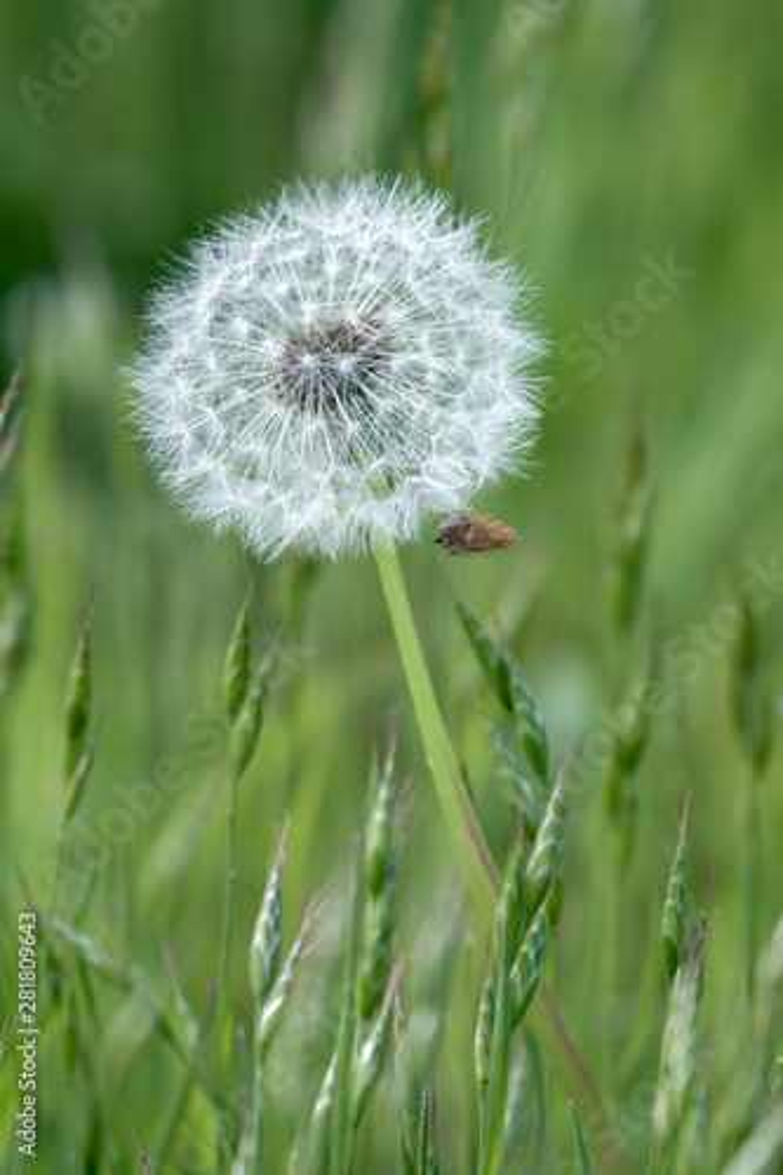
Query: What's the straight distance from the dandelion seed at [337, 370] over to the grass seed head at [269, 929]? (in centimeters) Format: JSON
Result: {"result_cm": 6.9}
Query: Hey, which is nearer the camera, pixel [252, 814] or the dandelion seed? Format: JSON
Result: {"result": "dandelion seed"}
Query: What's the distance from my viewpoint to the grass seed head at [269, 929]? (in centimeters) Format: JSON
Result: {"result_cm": 24.2}
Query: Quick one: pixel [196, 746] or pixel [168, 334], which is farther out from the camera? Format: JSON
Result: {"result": "pixel [196, 746]"}
